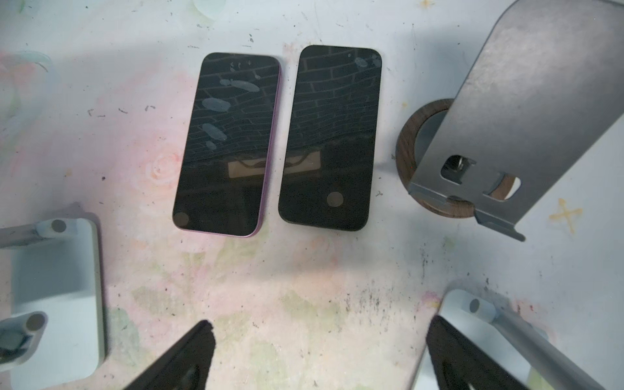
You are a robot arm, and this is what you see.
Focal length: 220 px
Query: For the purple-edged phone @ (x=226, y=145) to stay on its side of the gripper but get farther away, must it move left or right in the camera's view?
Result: Left.
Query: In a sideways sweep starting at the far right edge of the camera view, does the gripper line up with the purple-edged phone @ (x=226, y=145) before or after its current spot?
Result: After.
